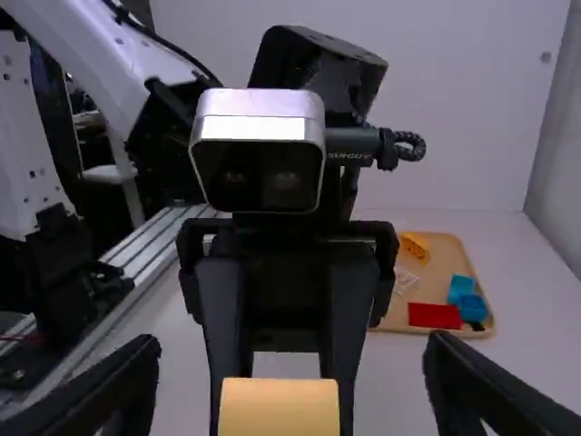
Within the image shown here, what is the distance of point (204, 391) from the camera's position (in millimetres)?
411

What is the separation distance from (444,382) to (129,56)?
25.6 cm

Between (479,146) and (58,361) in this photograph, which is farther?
(479,146)

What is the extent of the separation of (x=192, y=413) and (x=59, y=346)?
18.7 centimetres

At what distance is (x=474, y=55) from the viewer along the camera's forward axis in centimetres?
65.5

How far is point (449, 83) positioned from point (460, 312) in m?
0.451

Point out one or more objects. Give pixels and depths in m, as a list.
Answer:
- yellow block (280,410): 0.092 m

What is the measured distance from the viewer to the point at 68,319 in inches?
16.85

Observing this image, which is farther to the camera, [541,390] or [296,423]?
[541,390]

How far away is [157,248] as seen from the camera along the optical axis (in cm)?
64.6

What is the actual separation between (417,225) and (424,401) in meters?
0.417

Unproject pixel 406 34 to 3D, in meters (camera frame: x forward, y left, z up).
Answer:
(0.663, -0.215, 0.351)

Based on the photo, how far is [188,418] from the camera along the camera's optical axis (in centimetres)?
38.3

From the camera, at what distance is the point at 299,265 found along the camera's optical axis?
0.494 feet

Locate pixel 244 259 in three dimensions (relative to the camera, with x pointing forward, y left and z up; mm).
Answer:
(148, 20, -15)

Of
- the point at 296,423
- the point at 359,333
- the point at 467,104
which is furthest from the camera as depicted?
the point at 467,104

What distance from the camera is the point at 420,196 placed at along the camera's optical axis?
0.791m

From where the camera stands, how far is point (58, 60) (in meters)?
0.248
